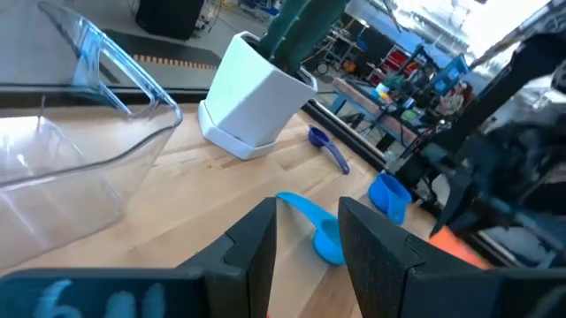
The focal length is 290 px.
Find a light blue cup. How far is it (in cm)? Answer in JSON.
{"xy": [387, 193], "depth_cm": 51.4}
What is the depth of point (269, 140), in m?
0.434
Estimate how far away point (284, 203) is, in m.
0.388
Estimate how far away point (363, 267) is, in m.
0.081
